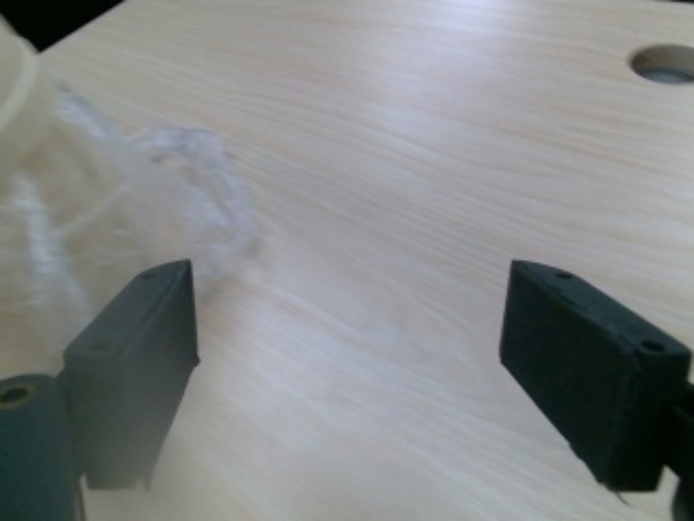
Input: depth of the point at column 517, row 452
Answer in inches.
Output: 8.0 inches.
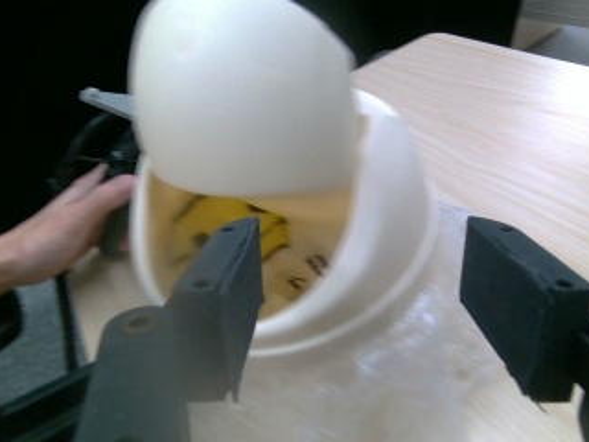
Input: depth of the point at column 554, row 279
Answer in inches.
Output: 2.8 inches.
